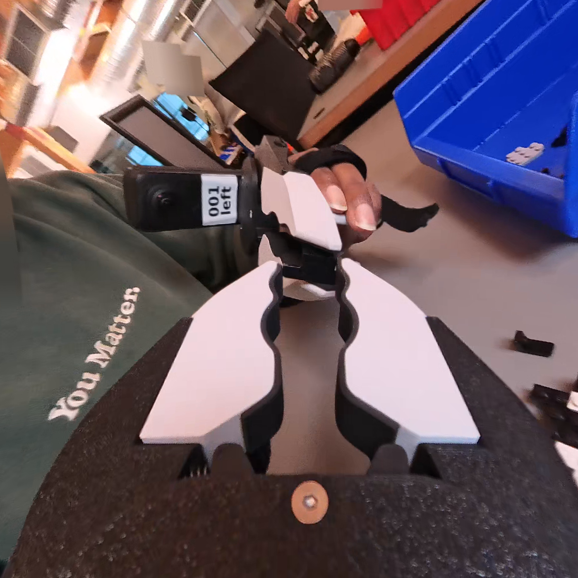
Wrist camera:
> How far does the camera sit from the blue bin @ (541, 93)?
approx. 286 mm
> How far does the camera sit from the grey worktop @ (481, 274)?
approx. 221 mm
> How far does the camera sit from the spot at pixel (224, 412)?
approx. 69 mm
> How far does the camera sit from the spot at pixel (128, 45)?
approx. 4657 mm
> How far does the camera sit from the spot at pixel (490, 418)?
approx. 64 mm
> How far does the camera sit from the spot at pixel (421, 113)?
approx. 297 mm
